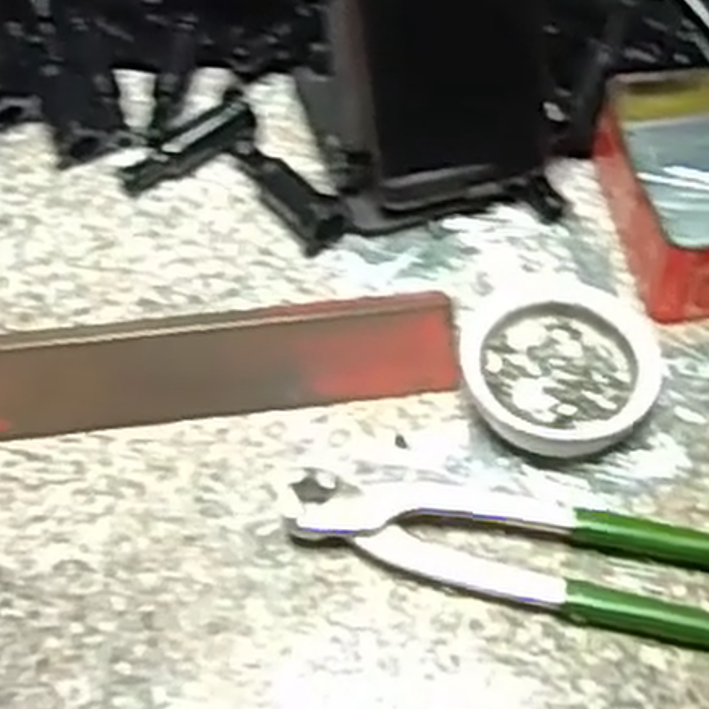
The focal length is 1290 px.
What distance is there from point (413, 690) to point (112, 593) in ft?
0.370

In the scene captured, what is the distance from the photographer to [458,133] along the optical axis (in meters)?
1.010

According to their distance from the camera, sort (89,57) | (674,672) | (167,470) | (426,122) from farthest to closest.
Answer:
1. (426,122)
2. (89,57)
3. (167,470)
4. (674,672)

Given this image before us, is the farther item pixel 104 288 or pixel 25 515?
pixel 104 288

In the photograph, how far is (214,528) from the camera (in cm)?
48.4

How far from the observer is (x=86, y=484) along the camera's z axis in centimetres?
49.4

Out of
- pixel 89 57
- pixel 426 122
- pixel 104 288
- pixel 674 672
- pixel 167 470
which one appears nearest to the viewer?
pixel 674 672

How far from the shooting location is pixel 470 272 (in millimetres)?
556

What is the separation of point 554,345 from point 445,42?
20.60 inches

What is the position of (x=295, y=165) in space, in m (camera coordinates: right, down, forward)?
(-0.027, -0.085, 0.585)

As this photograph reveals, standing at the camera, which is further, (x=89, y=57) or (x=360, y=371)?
(x=89, y=57)

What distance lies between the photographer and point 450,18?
38.60 inches

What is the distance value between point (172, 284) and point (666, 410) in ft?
0.693

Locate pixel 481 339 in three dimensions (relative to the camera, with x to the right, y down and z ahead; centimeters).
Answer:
(5.0, -0.6, 50.4)

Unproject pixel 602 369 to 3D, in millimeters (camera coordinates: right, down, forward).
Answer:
(100, 6, 514)

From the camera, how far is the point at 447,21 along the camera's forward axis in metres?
0.982

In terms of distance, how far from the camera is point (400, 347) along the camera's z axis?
511mm

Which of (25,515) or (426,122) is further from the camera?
(426,122)

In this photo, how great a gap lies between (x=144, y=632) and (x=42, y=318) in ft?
0.483

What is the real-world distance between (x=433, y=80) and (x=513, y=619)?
24.13 inches

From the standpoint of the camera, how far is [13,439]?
0.504 m

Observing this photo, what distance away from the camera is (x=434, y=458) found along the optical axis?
49.9 centimetres

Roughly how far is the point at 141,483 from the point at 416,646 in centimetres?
12.1
